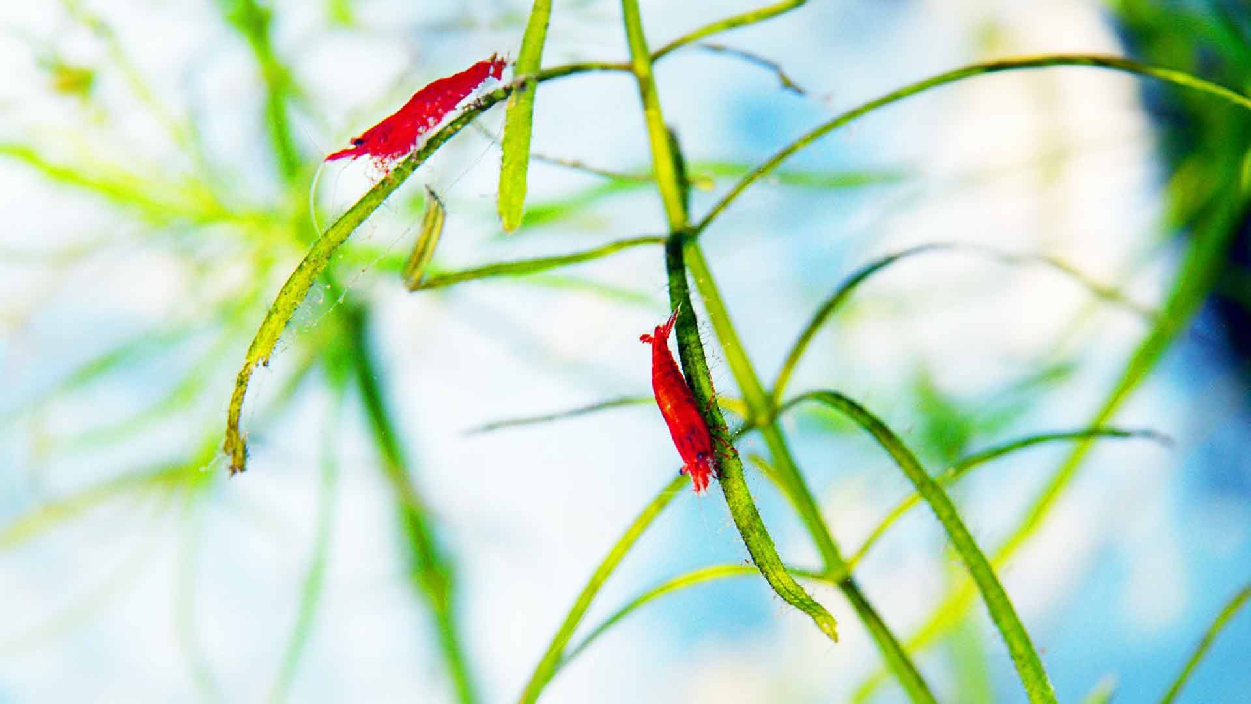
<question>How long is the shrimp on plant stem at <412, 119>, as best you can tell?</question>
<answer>2.1 centimetres</answer>
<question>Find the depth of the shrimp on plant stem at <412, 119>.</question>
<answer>11.2 centimetres</answer>
